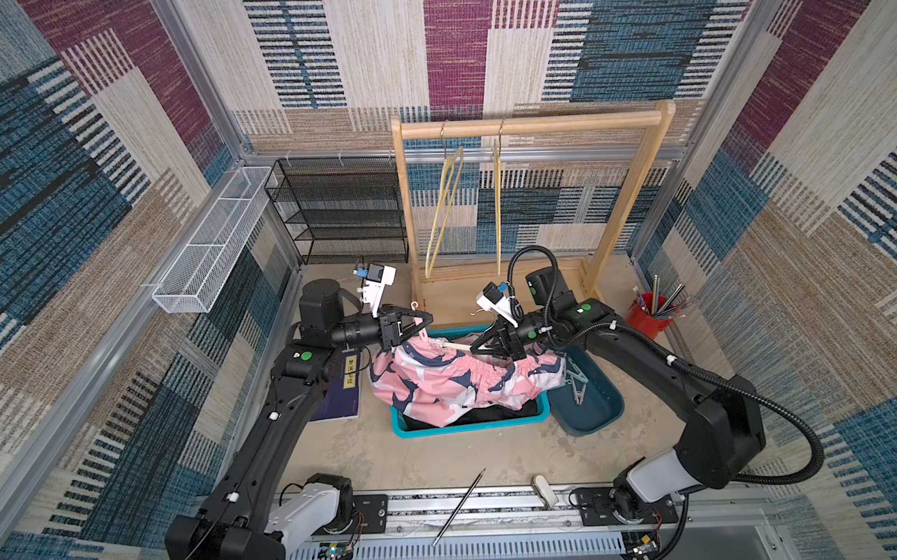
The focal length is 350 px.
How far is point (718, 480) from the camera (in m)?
0.445
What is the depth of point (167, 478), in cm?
70.4
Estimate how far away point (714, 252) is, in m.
0.898
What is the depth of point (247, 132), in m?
0.911
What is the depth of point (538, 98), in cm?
86.0
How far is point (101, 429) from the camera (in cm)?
57.3
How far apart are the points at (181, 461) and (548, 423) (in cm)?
81.4
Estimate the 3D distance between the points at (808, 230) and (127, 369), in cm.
125.0
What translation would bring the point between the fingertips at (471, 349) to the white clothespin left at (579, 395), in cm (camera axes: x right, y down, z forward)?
28.3, 14.5, 17.4
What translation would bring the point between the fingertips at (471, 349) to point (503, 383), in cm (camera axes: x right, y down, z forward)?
6.5, 6.9, -0.3
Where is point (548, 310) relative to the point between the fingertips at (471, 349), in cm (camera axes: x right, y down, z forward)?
13.1, -8.6, -9.7
